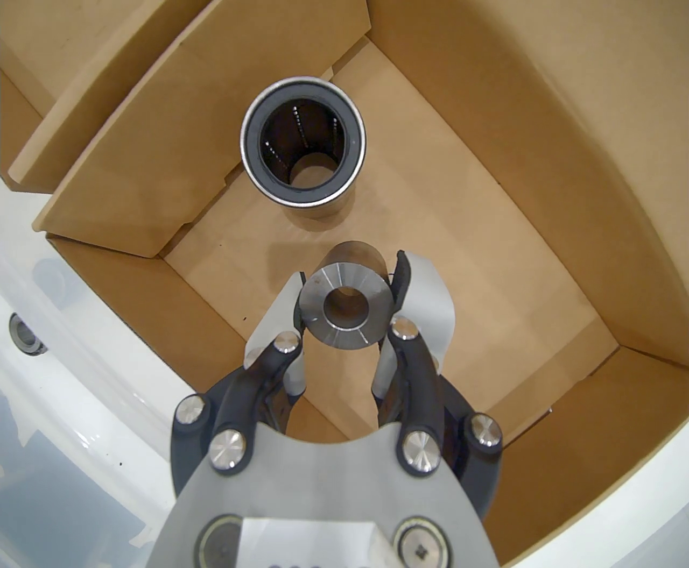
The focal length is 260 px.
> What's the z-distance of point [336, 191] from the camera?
0.104 meters
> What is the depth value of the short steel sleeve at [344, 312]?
0.113 meters
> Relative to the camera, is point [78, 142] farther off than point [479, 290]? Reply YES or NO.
NO
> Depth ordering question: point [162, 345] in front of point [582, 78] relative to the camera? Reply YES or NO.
NO
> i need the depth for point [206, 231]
0.175 meters
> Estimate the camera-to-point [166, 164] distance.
0.132 meters
